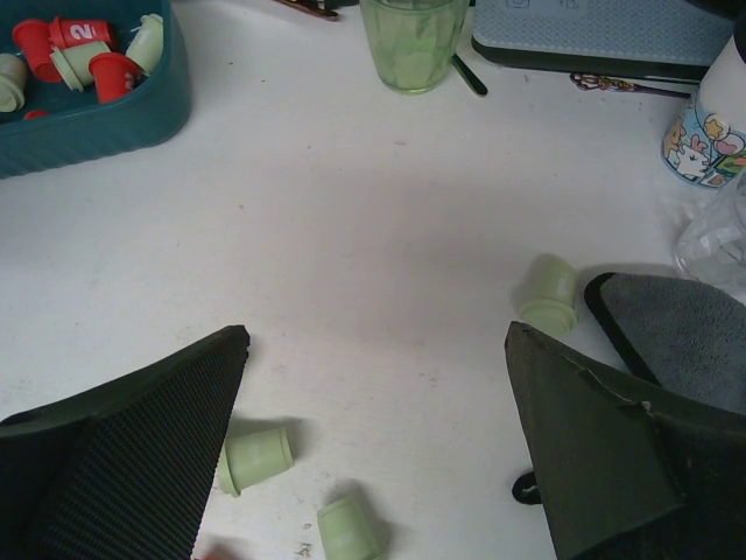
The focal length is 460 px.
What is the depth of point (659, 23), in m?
0.332
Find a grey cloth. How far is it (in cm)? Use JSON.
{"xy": [682, 327], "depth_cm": 25.4}
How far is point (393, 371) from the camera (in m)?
0.304
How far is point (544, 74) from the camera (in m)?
0.382
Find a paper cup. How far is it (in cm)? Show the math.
Position in the image: (252, 457)
Edge pixels: (247, 435), (258, 482)
Size in pixels = √((258 − 247)² + (482 − 435)²) = 48 px
Actual size ≈ 2.8 cm
Depth = focal length × actual size ÷ size in pixels = 460 × 2.8 ÷ 48 = 26.8 cm
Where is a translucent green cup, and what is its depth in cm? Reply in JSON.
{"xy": [413, 34], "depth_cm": 31.6}
